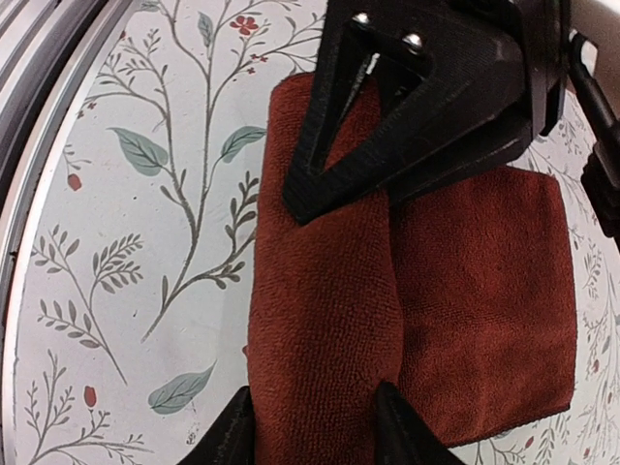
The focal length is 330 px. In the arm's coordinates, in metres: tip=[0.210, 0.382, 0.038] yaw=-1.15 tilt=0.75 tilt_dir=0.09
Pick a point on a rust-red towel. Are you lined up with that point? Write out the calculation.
Rust-red towel: pixel (485, 291)
Where the gripper would land if it went straight down: (315, 398)
Error right in the image ≈ 0.093 m
Error up in the image ≈ 0.033 m
Image right, in the arm's axes = (cos(yaw), sin(yaw)) = (cos(-1.15), sin(-1.15)) = (0.408, -0.913)
Image up, in the arm's axes = (-sin(yaw), cos(yaw)) = (0.913, 0.408)
Move = error right × image right + error up × image up = 0.093 × (0.408, -0.913) + 0.033 × (0.913, 0.408) = (0.068, -0.071) m
Goal = tip + move = (0.210, 0.382) + (0.068, -0.071) = (0.278, 0.311) m
Distance to move = √(0.068² + (-0.071)²) = 0.098 m
Lined up (within 0.02 m)? 0.098 ≥ 0.02, so no
